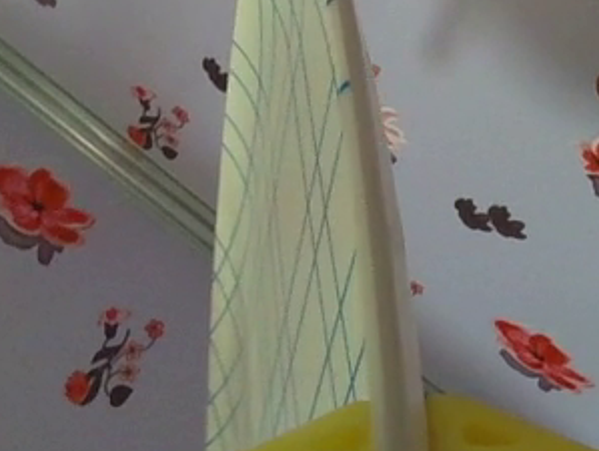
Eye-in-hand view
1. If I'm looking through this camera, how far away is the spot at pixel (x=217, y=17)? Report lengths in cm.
Roughly 65.9 centimetres from the viewpoint.
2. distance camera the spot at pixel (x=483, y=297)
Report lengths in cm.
Maybe 76.1 centimetres.
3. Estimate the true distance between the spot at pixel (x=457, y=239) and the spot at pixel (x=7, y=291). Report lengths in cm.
Close to 45.3 centimetres.
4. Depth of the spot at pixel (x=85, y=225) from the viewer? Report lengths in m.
That's 0.878 metres.
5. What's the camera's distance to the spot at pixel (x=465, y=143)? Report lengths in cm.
It's 61.3 centimetres away.
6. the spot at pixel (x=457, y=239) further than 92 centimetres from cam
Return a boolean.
false
